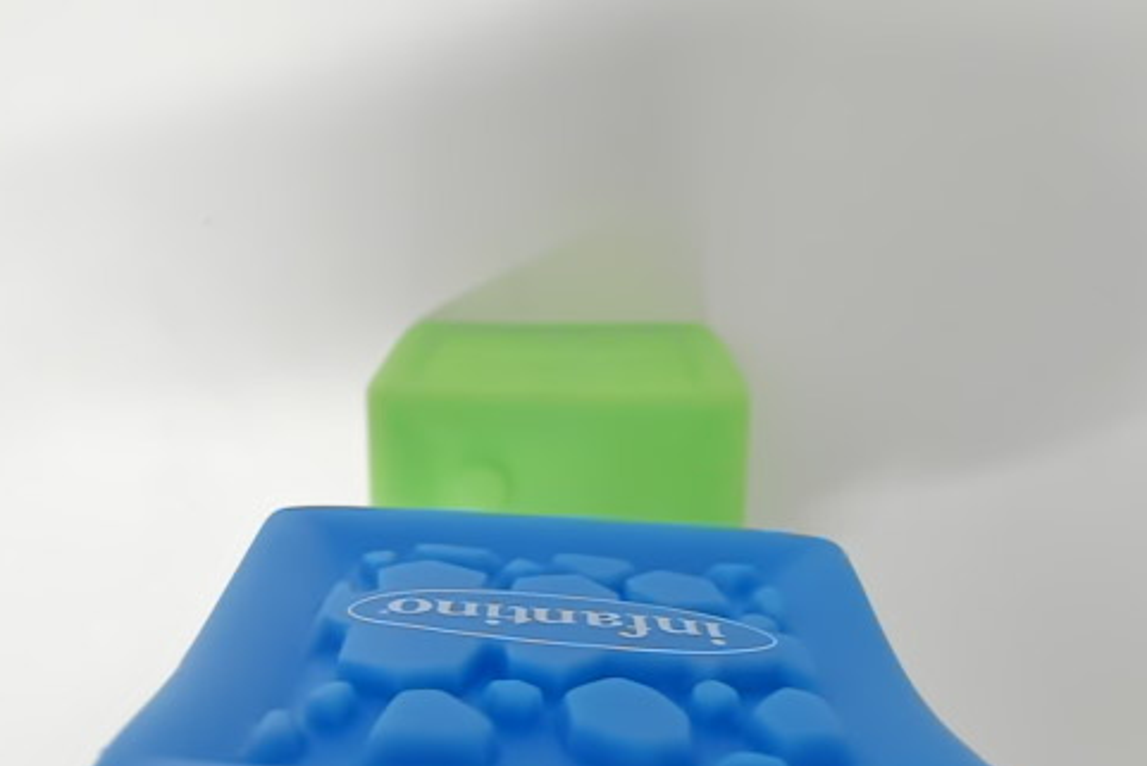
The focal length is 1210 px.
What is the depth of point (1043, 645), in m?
0.23
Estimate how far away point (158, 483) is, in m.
0.23
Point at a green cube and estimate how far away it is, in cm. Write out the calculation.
Position in the image: (611, 418)
Opposite edges: (369, 406), (746, 426)
Span in the image = sqrt((746 - 369)**2 + (426 - 406)**2) = 378 px
Real span ~ 5.3 cm
Depth = focal length * real span / span in the image = 1210 * 5.3 / 378 = 17.0 cm
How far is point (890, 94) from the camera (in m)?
0.21
